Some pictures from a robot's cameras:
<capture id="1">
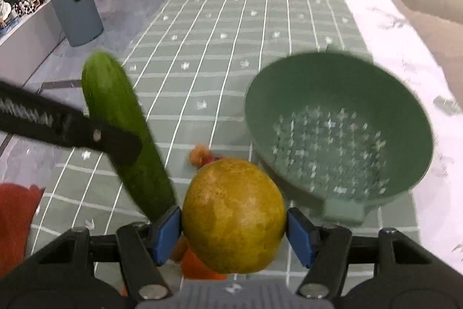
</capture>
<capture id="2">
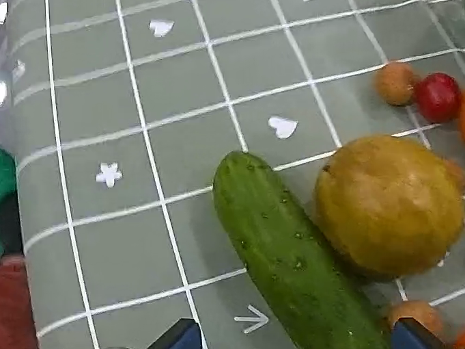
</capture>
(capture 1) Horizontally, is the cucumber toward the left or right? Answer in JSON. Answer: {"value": "left"}
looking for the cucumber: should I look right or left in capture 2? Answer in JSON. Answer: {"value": "right"}
